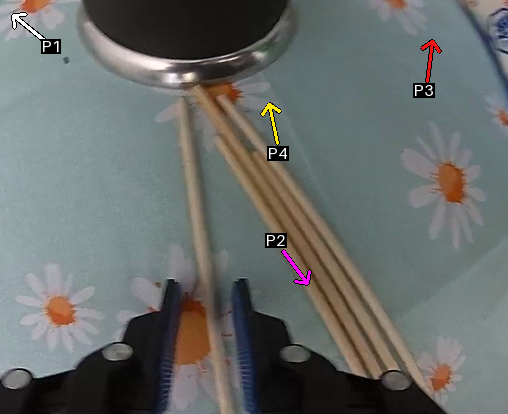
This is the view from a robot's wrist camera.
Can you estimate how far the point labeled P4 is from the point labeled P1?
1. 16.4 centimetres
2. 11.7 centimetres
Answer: 1
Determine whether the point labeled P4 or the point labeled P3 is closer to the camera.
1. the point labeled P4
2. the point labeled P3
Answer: 1
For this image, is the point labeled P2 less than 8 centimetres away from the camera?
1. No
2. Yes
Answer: 1
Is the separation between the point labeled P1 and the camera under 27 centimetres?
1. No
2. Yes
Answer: 2
